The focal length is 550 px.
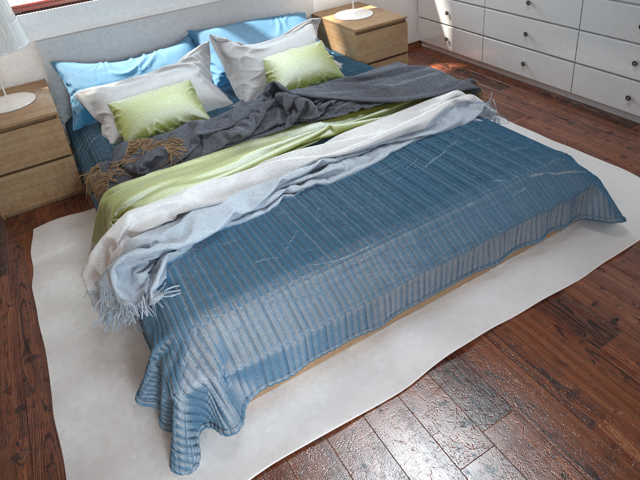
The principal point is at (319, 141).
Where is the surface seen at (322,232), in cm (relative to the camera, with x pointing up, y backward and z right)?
(-35, -208, 1)

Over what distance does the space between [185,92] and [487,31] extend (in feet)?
7.37

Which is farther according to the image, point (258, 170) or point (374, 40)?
point (374, 40)

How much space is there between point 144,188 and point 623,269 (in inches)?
78.0

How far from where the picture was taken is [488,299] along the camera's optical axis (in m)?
2.08

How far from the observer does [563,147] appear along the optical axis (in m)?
3.00

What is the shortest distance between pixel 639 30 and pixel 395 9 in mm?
1932

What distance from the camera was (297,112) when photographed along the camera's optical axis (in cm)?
271

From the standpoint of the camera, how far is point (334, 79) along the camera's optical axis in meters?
3.37

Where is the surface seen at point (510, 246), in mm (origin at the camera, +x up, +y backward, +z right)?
(-426, -2203, 771)

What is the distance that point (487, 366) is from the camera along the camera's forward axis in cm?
184

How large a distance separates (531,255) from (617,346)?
0.49 m

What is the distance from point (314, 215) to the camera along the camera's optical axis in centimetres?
218

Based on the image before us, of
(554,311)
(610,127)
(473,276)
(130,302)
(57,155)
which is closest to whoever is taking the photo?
(130,302)

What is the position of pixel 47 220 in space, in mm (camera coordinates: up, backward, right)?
(-421, -2873, -1437)

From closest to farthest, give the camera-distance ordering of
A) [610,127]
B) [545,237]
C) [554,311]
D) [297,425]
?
[297,425], [554,311], [545,237], [610,127]

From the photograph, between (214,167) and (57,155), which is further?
(57,155)

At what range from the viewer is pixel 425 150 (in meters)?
2.55

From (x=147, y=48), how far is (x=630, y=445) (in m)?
3.19

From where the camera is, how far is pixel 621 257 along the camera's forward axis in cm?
224

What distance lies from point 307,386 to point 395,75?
5.94 feet

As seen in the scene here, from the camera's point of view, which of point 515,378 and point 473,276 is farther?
point 473,276

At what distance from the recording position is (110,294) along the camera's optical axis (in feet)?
6.39
